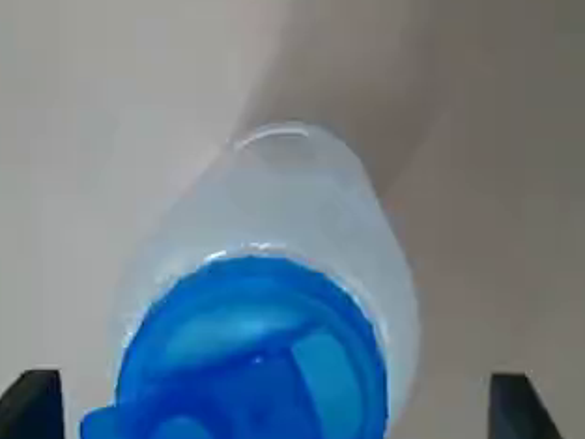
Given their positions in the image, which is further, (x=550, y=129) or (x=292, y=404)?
(x=550, y=129)

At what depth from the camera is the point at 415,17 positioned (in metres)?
0.379

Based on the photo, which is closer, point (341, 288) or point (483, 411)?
point (341, 288)

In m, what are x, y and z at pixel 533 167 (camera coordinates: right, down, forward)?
(0.133, -0.029, 0.394)

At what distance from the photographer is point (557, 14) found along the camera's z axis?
0.377m

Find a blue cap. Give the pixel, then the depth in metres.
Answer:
[245, 396], 0.153 metres

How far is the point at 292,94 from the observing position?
1.276 ft

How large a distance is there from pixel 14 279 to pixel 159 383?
0.955ft

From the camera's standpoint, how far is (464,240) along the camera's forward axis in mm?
404

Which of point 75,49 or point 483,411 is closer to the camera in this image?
point 75,49

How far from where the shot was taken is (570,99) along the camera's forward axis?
1.267ft

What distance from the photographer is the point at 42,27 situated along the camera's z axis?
0.384 metres

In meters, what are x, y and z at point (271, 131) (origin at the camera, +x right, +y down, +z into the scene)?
(-0.011, -0.047, 0.383)

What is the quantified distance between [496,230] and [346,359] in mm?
267

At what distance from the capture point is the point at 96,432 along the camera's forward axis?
153 millimetres

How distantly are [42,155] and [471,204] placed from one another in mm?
237

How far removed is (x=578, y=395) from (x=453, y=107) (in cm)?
18.2

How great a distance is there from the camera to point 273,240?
0.594 ft
